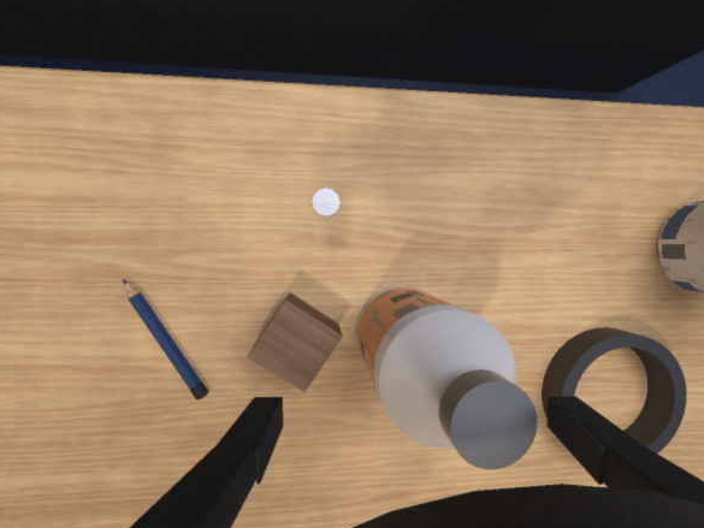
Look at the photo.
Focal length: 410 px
<question>Distance, the block at (x=296, y=342) to the spot at (x=224, y=39)? Round it.</question>
<answer>36 in.</answer>
<question>I need to know if the bottle at (x=445, y=377) is closer than 8 in to the camera. Yes or no?</question>
<answer>Yes.</answer>
<question>Give me the direct distance from the pencil at (x=165, y=342) to the bottle at (x=445, y=377). Round it.</question>
<answer>8 in.</answer>
<question>From this vantage point, how far off is the coin at (x=325, y=202)? Round it.</question>
<answer>11 in.</answer>
<question>Quick check: how far is the coin at (x=325, y=202) from the spot at (x=534, y=296)? Round it.</question>
<answer>6 in.</answer>
<question>quick q: the block at (x=296, y=342) under 20 in from the cam? Yes or no?</question>
<answer>Yes.</answer>
<question>Figure out whether the spot at (x=129, y=310) or the spot at (x=224, y=39) is nearer the camera.</question>
<answer>The spot at (x=129, y=310).</answer>
